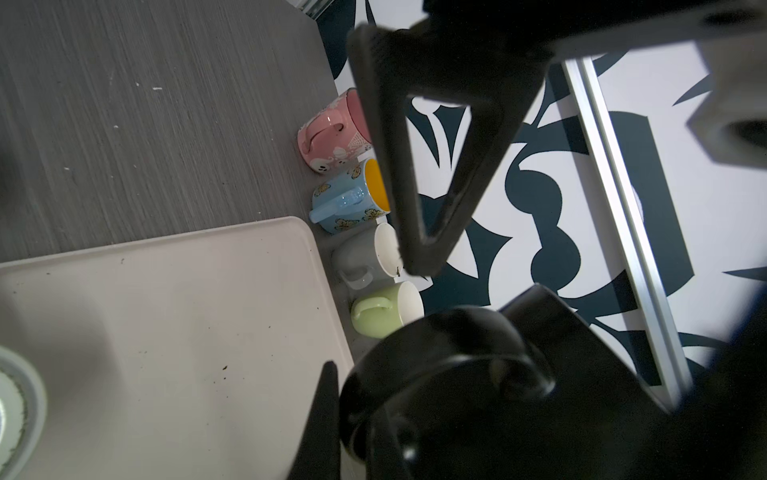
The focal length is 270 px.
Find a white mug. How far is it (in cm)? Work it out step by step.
Position in the image: (366, 261)
Opposite edges: (358, 234), (375, 279)
Size in pixels = √((375 - 358)² + (279 - 234)²) = 48 px
Actual size ≈ 6.9 cm
Depth = focal length · actual size / size in pixels = 270 · 6.9 / 48 = 38.8 cm
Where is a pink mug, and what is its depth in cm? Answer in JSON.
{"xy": [334, 137], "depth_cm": 40.6}
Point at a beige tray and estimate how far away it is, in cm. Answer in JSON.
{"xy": [179, 335], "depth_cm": 25.5}
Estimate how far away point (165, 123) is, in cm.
29.2
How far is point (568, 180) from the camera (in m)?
0.455
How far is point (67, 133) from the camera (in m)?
0.228
